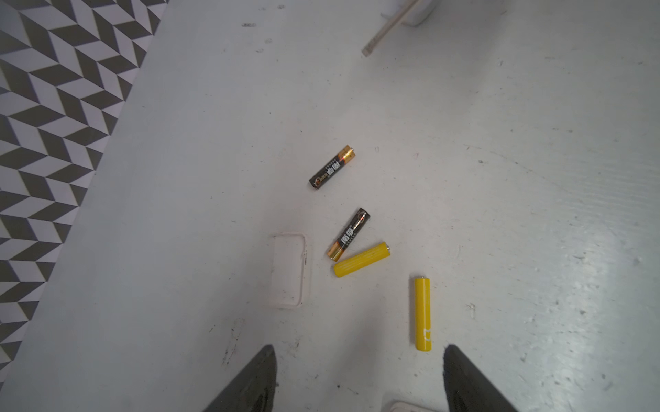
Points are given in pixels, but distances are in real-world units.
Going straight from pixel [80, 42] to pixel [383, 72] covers 403 millimetres.
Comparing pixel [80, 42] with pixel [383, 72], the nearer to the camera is pixel [383, 72].
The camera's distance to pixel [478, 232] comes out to 159 millimetres.
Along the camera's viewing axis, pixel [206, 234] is 230 millimetres out.
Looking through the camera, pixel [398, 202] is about 178 millimetres away.
